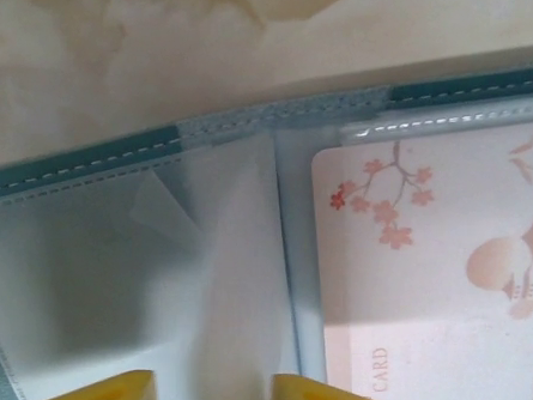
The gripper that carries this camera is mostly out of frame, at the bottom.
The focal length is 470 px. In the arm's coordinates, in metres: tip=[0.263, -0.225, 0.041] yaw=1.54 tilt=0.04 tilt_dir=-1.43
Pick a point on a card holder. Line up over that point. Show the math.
Card holder: at (216, 254)
Going straight down, the gripper lands at: (218, 307)
Error right in the picture ≈ -0.001 m
Error up in the picture ≈ 0.025 m
Picture right, in the arm's axes = (cos(yaw), sin(yaw)) = (cos(1.54), sin(1.54)) = (0.031, 1.000)
Picture up, in the arm's axes = (-sin(yaw), cos(yaw)) = (-1.000, 0.031)
Move = error right · picture right + error up · picture up = -0.001 · (0.031, 1.000) + 0.025 · (-1.000, 0.031) = (-0.025, 0.000) m
Target = tip + move = (0.263, -0.225) + (-0.025, 0.000) = (0.238, -0.225) m
Distance to move = √((-0.025)² + 0.000²) = 0.025 m
Already lined up (within 0.02 m)? 0.025 ≥ 0.02, so no
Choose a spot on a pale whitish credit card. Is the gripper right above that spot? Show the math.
Pale whitish credit card: at (459, 237)
Going straight down, the gripper lands at: (218, 307)
Error right in the picture ≈ 0.047 m
Error up in the picture ≈ 0.029 m
Picture right, in the arm's axes = (cos(yaw), sin(yaw)) = (cos(1.54), sin(1.54)) = (0.031, 1.000)
Picture up, in the arm's axes = (-sin(yaw), cos(yaw)) = (-1.000, 0.031)
Move = error right · picture right + error up · picture up = 0.047 · (0.031, 1.000) + 0.029 · (-1.000, 0.031) = (-0.028, 0.048) m
Target = tip + move = (0.263, -0.225) + (-0.028, 0.048) = (0.235, -0.177) m
Distance to move = √((-0.028)² + 0.048²) = 0.056 m
Lined up (within 0.02 m)? 0.056 ≥ 0.02, so no
